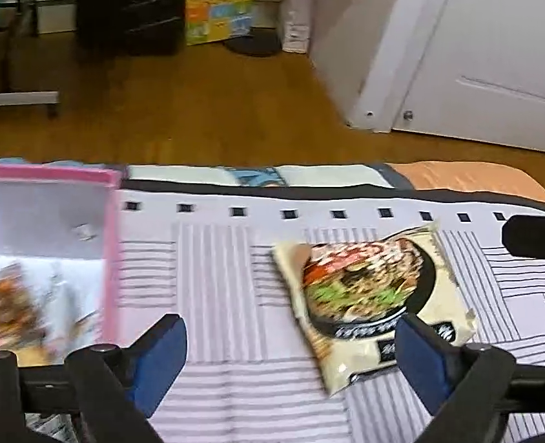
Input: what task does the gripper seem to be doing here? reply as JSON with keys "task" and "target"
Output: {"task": "looks like picking up a packet, possibly to put it in the nearby box", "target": "packet with black, red and green print"}
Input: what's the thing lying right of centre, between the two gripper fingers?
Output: It's a cream-edged packet with a black, red and green printed front.
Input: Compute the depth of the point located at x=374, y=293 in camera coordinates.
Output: ~40.5 centimeters
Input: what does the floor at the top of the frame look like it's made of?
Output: brown wood or wood-look laminate
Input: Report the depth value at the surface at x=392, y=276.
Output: ~41.8 centimeters
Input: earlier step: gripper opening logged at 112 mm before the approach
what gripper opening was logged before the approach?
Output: The gripper opening was logged at 112 mm.
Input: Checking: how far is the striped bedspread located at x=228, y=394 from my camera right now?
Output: ~35.8 centimeters
